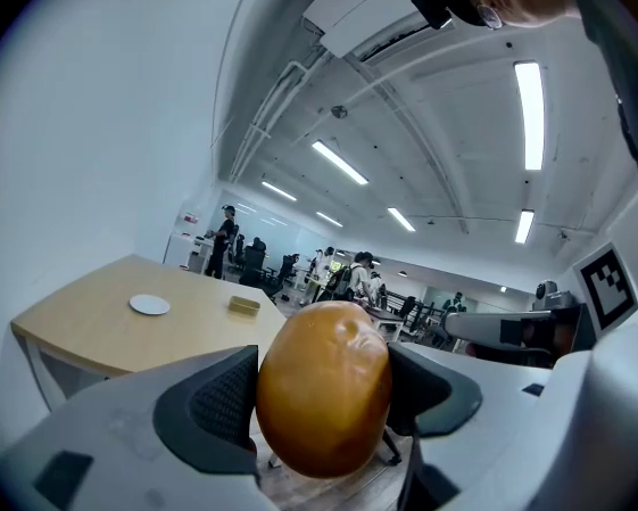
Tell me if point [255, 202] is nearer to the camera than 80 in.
no
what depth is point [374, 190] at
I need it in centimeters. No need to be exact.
about 439 cm
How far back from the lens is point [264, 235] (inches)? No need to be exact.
about 208 in
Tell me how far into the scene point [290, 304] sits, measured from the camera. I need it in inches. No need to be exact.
about 143 in
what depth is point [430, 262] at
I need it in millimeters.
about 4589 mm
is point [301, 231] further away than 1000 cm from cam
no
